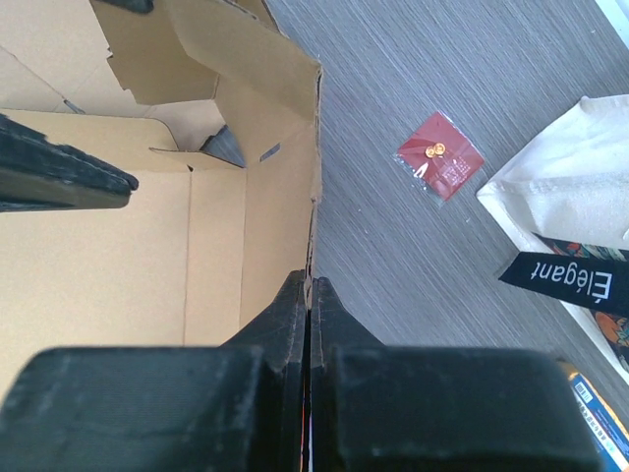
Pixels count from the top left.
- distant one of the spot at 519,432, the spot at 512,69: the spot at 512,69
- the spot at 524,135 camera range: 15 inches
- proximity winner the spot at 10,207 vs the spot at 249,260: the spot at 10,207
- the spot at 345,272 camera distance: 15 inches
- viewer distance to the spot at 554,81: 15 inches
